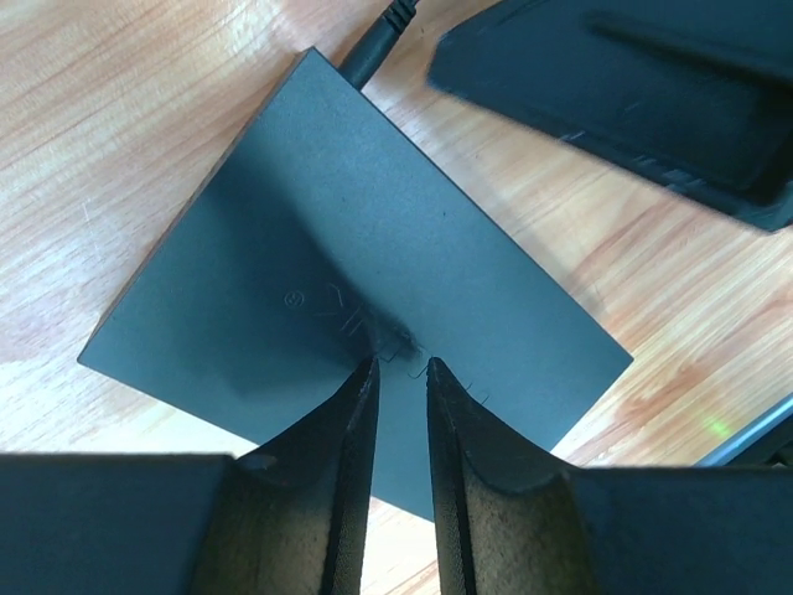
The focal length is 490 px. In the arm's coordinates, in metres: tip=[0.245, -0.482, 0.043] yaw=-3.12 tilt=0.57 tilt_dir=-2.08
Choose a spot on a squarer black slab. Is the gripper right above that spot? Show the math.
Squarer black slab: pixel (328, 251)
Spot straight below the gripper: (397, 361)
Gap right in the picture ≈ -0.019 m
Gap up in the picture ≈ 0.038 m
Picture right, in the arm's axes = (cos(yaw), sin(yaw)) = (cos(-3.12), sin(-3.12)) = (-1.000, -0.022)
Picture up, in the arm's axes = (-sin(yaw), cos(yaw)) = (0.022, -1.000)
Move = gap right × picture right + gap up × picture up = -0.019 × (-1.000, -0.022) + 0.038 × (0.022, -1.000) = (0.020, -0.038) m
Target = tip + move = (0.245, -0.482) + (0.020, -0.038) = (0.265, -0.520) m
Distance to move = √(0.020² + (-0.038)²) = 0.043 m
Lined up (within 0.02 m)? 0.043 ≥ 0.02, so no
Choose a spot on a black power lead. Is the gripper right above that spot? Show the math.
Black power lead: pixel (373, 48)
Spot straight below the gripper: (397, 361)
Gap right in the picture ≈ -0.004 m
Gap up in the picture ≈ 0.089 m
Picture right, in the arm's axes = (cos(yaw), sin(yaw)) = (cos(-3.12), sin(-3.12)) = (-1.000, -0.022)
Picture up, in the arm's axes = (-sin(yaw), cos(yaw)) = (0.022, -1.000)
Move = gap right × picture right + gap up × picture up = -0.004 × (-1.000, -0.022) + 0.089 × (0.022, -1.000) = (0.006, -0.089) m
Target = tip + move = (0.245, -0.482) + (0.006, -0.089) = (0.251, -0.571) m
Distance to move = √(0.006² + (-0.089)²) = 0.089 m
Lined up (within 0.02 m)? 0.089 ≥ 0.02, so no
